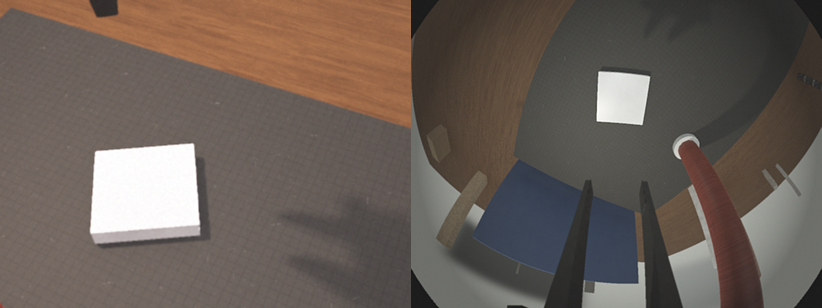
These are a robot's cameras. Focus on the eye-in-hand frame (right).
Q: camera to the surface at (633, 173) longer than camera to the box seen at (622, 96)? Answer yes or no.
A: Yes
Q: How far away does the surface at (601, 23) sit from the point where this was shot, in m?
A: Close to 0.244 m.
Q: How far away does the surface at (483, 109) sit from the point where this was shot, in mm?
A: About 1154 mm.
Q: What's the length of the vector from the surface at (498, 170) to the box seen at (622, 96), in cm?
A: Around 234.6 cm, point to point.
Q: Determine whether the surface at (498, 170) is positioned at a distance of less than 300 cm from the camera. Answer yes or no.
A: Yes
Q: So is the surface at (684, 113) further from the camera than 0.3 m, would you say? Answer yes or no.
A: Yes
